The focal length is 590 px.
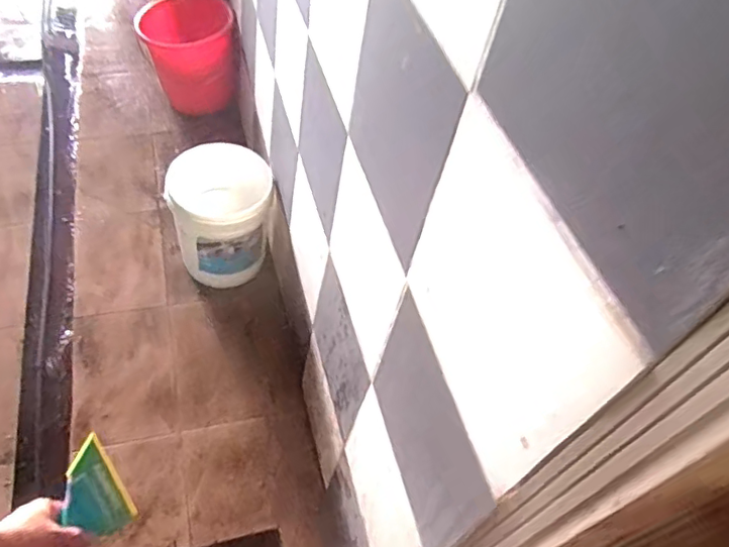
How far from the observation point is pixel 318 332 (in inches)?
56.46

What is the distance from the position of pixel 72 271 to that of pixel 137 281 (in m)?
0.239

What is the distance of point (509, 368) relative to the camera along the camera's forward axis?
27.02 inches

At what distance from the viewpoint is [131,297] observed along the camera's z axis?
187.5 cm

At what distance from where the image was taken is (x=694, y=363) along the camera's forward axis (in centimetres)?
36.8

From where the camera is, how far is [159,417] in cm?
163.9

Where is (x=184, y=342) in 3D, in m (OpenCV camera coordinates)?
(-0.562, 0.216, 1.816)

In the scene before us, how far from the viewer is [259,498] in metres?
1.502

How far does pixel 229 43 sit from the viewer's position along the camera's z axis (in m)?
2.260

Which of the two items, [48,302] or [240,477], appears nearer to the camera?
[240,477]

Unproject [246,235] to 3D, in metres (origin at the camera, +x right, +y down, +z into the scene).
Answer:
(-0.357, -0.115, 1.767)

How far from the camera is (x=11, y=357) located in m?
1.677

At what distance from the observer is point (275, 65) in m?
1.767

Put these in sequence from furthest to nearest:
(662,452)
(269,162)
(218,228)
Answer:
1. (269,162)
2. (218,228)
3. (662,452)

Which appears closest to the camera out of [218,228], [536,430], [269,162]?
[536,430]

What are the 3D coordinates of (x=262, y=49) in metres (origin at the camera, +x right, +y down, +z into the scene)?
(-0.332, -0.725, 1.874)

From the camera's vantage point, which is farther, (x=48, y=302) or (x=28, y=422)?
(x=48, y=302)

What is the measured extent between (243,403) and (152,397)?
0.270 metres

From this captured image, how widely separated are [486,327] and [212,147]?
1386 mm

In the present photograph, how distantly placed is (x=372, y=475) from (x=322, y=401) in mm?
299

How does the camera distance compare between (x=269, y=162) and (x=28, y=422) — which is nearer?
(x=28, y=422)

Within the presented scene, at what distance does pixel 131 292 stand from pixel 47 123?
3.565 feet

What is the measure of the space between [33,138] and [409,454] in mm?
2341
